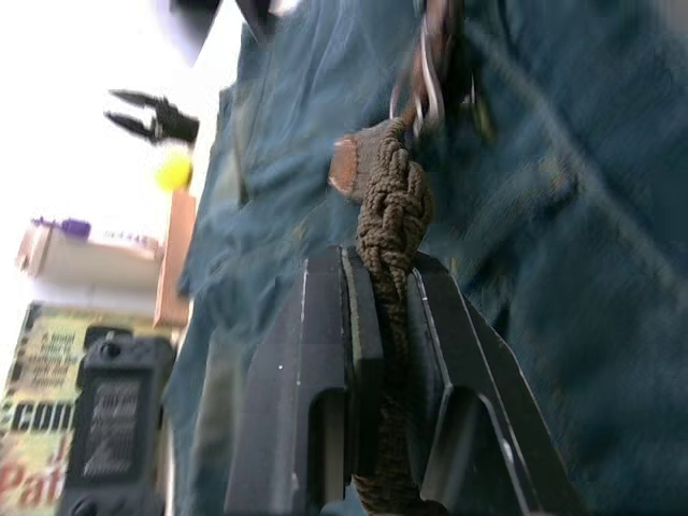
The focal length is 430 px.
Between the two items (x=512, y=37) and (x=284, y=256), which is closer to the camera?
(x=512, y=37)

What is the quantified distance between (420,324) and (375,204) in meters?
0.031

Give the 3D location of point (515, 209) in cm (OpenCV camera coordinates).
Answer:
(5.5, -1.5, 13.3)

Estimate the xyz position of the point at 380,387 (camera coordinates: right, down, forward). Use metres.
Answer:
(0.006, 0.019, 0.061)

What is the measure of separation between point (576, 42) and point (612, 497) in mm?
126

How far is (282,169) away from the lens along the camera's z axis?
305 millimetres

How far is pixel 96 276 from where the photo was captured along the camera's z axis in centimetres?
53.2

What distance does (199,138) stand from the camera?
0.663 metres

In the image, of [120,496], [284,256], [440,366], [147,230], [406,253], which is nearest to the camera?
[440,366]

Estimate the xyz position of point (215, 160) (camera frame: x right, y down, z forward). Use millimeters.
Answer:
(-157, -120, 525)

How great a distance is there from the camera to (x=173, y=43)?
85.0cm

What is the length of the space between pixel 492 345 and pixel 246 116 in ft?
1.315

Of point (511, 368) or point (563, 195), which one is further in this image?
point (563, 195)

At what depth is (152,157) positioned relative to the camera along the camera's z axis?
27.42 inches

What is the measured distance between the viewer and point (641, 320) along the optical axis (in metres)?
0.099

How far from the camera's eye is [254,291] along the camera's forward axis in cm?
31.2

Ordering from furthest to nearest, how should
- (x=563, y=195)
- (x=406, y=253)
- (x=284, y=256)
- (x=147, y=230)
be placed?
(x=147, y=230) > (x=284, y=256) > (x=563, y=195) > (x=406, y=253)

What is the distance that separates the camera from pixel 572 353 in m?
0.111

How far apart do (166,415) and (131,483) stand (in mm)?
74

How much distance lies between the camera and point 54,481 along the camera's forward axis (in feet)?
1.384

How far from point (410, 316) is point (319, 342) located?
1.7 cm

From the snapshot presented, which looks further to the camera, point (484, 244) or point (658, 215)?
point (484, 244)
